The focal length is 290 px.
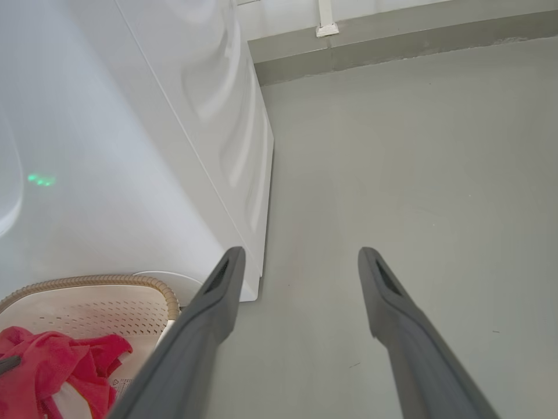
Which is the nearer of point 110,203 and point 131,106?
point 131,106

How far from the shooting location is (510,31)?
0.826 meters

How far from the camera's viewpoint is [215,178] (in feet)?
1.083

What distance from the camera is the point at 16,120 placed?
8.33 inches

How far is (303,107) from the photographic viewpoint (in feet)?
2.788

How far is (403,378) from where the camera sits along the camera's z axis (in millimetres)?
65

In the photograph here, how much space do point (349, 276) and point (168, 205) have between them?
299 mm

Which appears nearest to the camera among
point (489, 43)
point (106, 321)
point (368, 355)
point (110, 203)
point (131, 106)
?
point (131, 106)

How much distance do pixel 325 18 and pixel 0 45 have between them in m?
1.017

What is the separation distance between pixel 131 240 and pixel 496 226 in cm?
53.5

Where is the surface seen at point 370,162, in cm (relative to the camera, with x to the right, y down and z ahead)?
(19.9, -10.3, 62.4)

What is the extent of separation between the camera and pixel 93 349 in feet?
1.245

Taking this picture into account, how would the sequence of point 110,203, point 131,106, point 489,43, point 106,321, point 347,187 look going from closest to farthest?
1. point 131,106
2. point 110,203
3. point 106,321
4. point 347,187
5. point 489,43

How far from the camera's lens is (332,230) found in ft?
1.707

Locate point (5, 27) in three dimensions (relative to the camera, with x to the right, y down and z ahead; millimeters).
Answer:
(-157, -105, 168)

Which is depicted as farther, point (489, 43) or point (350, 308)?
point (489, 43)

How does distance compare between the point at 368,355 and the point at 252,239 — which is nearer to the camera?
the point at 368,355

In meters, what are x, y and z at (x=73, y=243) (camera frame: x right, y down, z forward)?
(-0.229, 0.038, 0.322)

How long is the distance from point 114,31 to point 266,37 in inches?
41.53

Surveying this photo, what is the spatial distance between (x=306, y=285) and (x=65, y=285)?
33.5 cm

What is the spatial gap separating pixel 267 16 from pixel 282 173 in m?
0.749

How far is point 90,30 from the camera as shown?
0.175 m

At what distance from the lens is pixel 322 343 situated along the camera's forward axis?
15.17 inches
